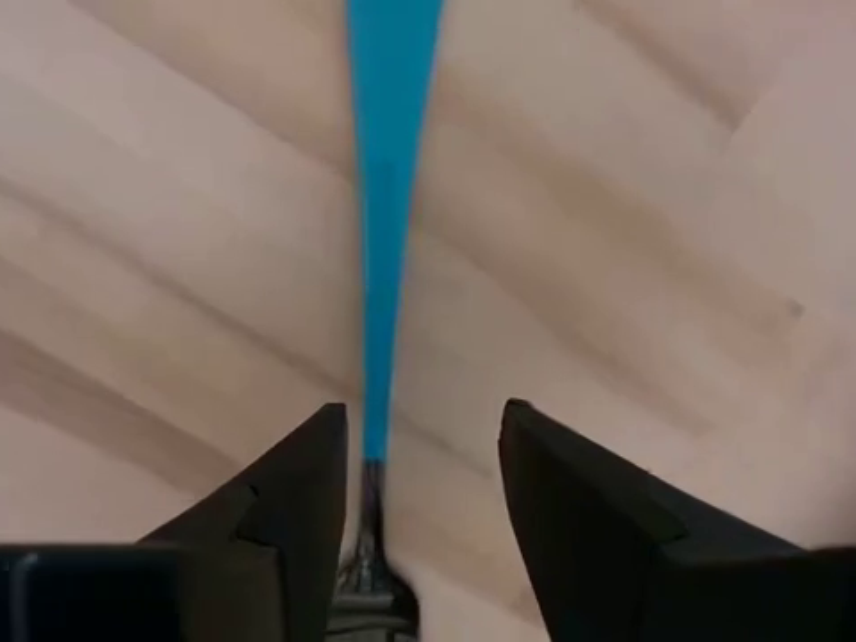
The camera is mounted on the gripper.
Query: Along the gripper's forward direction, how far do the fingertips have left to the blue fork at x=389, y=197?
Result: 2.2 centimeters
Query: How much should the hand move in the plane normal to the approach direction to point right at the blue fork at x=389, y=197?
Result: left 0.8 centimeters and up 3.9 centimeters
